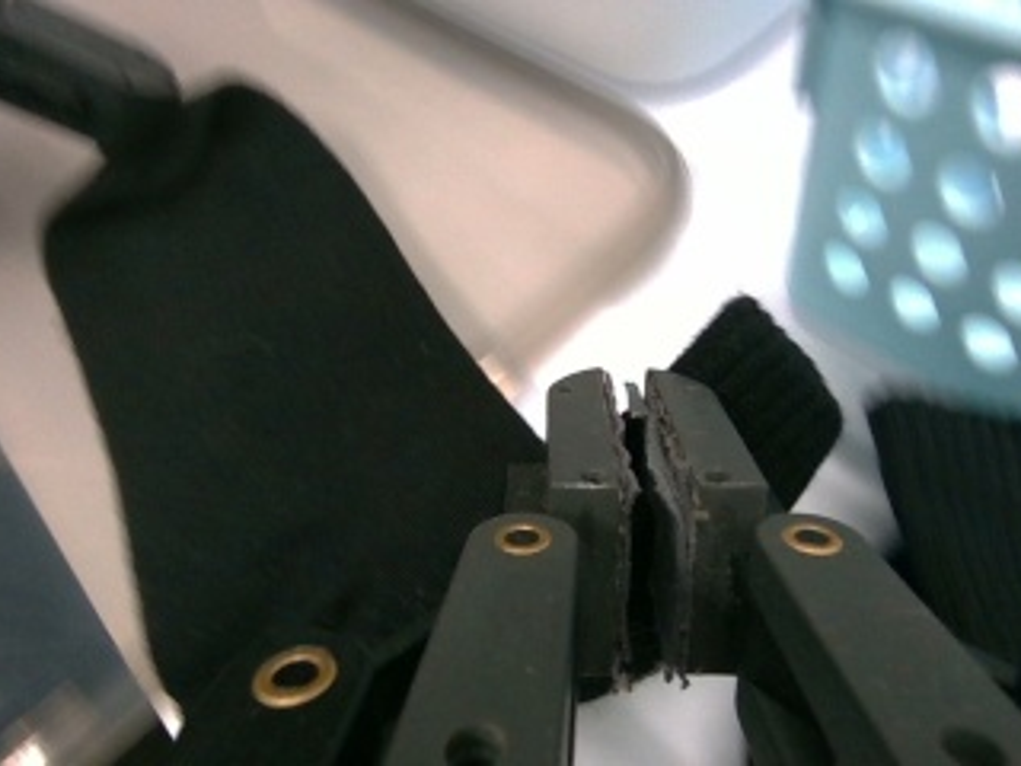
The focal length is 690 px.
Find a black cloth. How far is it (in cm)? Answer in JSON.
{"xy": [314, 429], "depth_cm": 15.2}
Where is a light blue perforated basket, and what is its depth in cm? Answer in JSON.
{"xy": [1019, 247], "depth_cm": 10.9}
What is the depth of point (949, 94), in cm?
9.9
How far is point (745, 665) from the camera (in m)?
0.076
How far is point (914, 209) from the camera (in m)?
0.118
